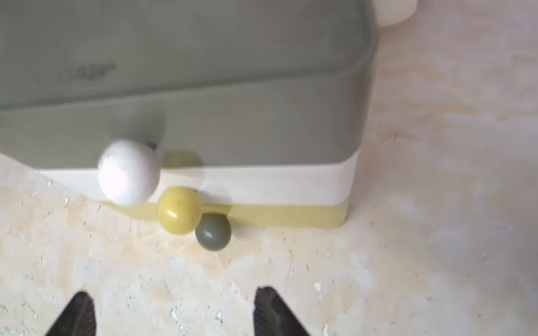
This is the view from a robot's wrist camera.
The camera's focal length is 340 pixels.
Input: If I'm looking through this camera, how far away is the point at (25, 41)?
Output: 5.3 inches, roughly.
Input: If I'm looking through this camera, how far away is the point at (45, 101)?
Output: 4.8 inches, roughly.
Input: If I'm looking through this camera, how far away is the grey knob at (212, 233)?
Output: 10.6 inches, roughly.
